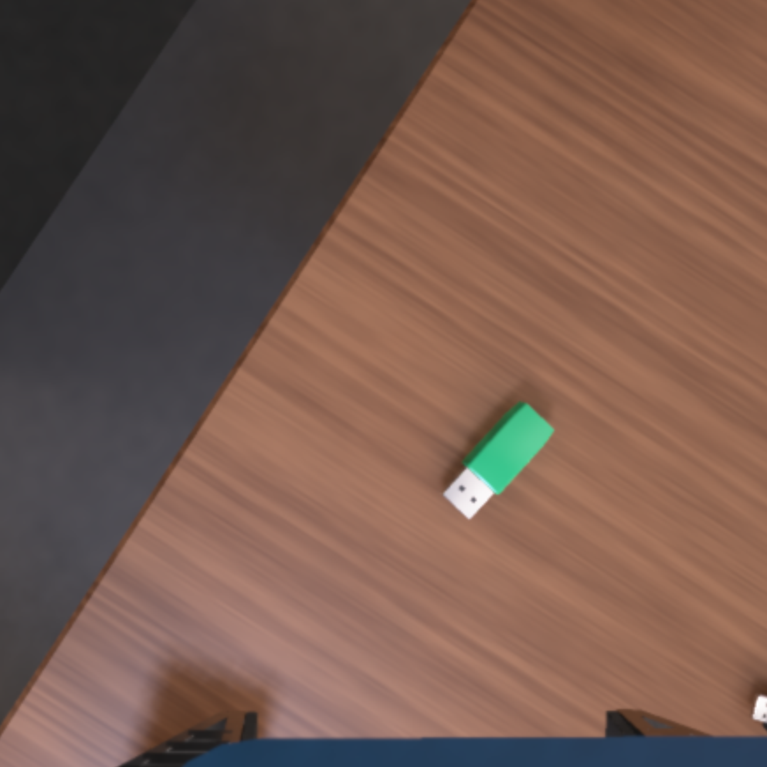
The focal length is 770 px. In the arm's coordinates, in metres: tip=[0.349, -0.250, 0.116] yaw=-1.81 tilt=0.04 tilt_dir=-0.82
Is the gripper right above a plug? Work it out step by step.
Plug: pixel (496, 458)
Spot straight below the gripper: (363, 544)
Gap right in the image ≈ 0.042 m
Gap up in the image ≈ 0.029 m
Image right, in the arm's axes = (cos(yaw), sin(yaw)) = (cos(-1.81), sin(-1.81)) = (-0.237, -0.972)
Image up, in the arm's axes = (-sin(yaw), cos(yaw)) = (0.972, -0.237)
Move = gap right × image right + gap up × image up = 0.042 × (-0.237, -0.972) + 0.029 × (0.972, -0.237) = (0.018, -0.048) m
Goal = tip + move = (0.349, -0.250) + (0.018, -0.048) = (0.367, -0.298) m
Length of the move = √(0.018² + (-0.048)²) = 0.051 m
Lined up (within 0.02 m)? 0.051 ≥ 0.02, so no
